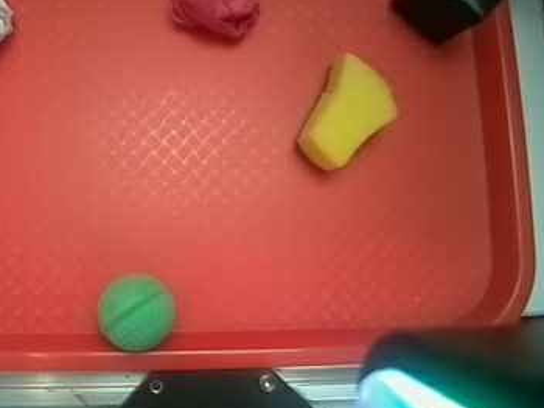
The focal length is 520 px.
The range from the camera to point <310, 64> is 315 millimetres.
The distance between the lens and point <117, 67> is 291 millimetres.
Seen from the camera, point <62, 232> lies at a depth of 273 millimetres.
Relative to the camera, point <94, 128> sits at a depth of 284 millimetres.
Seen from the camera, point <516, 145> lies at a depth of 323 millimetres.
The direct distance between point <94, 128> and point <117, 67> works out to 39 millimetres.
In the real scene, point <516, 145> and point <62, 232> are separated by 267 millimetres, point to point.
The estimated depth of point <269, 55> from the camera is 311 millimetres.
